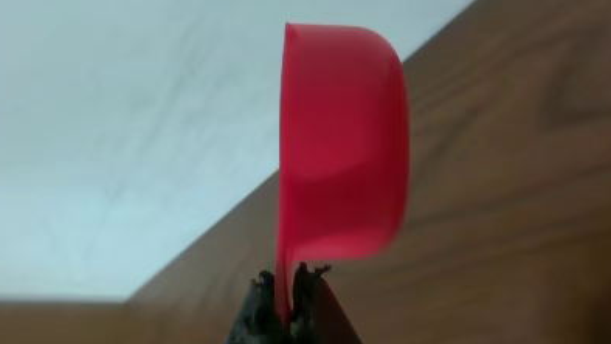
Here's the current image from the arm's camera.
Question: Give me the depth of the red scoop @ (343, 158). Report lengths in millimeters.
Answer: Roughly 94 mm from the viewpoint.

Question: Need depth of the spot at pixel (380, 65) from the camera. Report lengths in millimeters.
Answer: That's 100 mm.

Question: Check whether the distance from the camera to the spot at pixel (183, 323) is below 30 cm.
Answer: No

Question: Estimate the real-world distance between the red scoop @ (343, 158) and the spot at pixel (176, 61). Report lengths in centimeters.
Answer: It's about 28.0 cm.

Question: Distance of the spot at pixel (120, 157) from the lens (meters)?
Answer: It's 0.472 m away.

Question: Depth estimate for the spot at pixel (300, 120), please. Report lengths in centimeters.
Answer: That's 9.3 cm.

